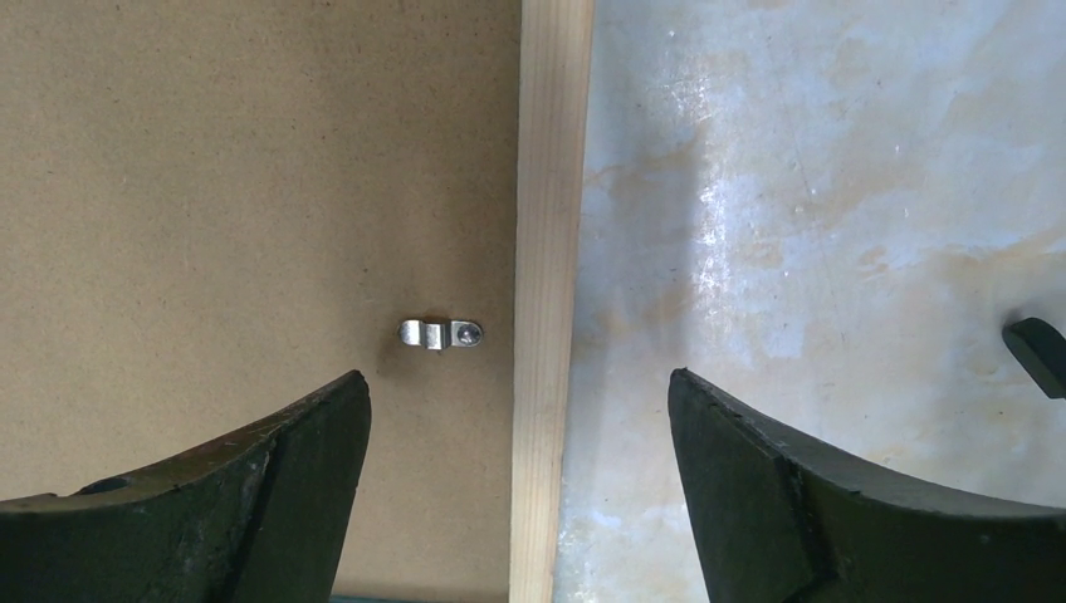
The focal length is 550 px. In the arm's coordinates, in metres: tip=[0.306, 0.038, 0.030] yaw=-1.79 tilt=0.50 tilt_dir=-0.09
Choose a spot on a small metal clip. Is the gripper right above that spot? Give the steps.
Small metal clip: pixel (431, 333)
Spot straight below the gripper: (519, 378)
Offset right in the picture ≈ -0.025 m
Offset up in the picture ≈ 0.009 m
Picture right, in the arm's axes = (cos(yaw), sin(yaw)) = (cos(-1.79), sin(-1.79)) = (-0.217, -0.976)
Picture up, in the arm's axes = (-sin(yaw), cos(yaw)) = (0.976, -0.217)
Move = offset right · picture right + offset up · picture up = -0.025 · (-0.217, -0.976) + 0.009 · (0.976, -0.217) = (0.014, 0.022) m
Target = tip + move = (0.306, 0.038) + (0.014, 0.022) = (0.320, 0.060) m
Distance to move = √(0.014² + 0.022²) = 0.026 m
Lined up (within 0.02 m)? 0.026 ≥ 0.02, so no
